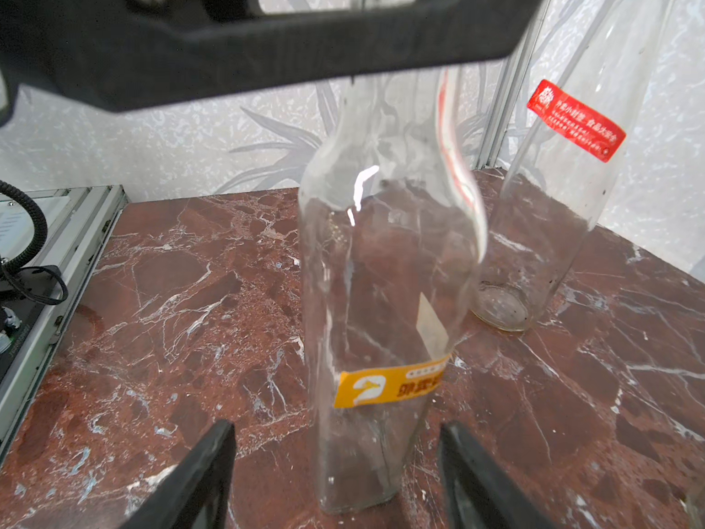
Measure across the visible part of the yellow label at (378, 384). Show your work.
Real size ≈ 3.8 cm
Opposite edges: (336, 392), (442, 374)
Apparent size = √((442 − 336)² + (392 − 374)²) = 108 px
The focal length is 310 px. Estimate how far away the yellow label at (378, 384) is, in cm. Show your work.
Depth = focal length × real size / apparent size = 310 × 3.8 / 108 = 10.9 cm
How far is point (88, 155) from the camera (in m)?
0.489
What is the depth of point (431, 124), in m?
0.078
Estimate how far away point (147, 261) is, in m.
0.371
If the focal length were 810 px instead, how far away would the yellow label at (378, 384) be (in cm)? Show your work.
Depth = focal length × real size / apparent size = 810 × 3.8 / 108 = 28.5 cm
